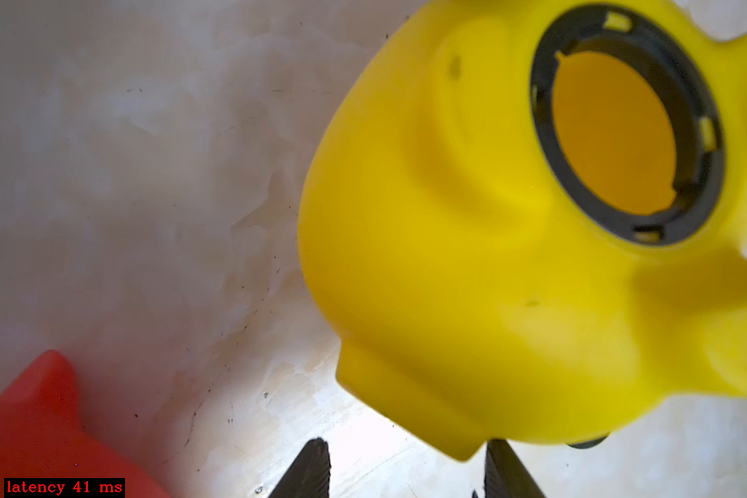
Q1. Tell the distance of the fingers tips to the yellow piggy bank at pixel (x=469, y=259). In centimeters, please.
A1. approximately 6.0cm

